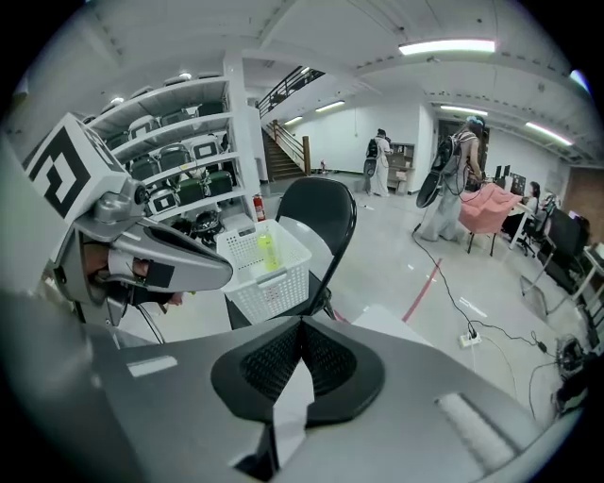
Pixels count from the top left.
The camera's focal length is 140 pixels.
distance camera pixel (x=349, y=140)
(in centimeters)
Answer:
Maybe 380 centimeters.
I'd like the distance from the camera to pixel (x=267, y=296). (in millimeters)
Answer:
379 millimeters from the camera.
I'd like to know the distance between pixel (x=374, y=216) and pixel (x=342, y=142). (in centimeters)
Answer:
About 359 centimeters.
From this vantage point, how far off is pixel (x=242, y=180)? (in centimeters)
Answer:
Its depth is about 175 centimeters.
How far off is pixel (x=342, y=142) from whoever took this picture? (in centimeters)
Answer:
About 405 centimeters.
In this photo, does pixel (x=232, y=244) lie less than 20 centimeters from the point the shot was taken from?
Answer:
Nope
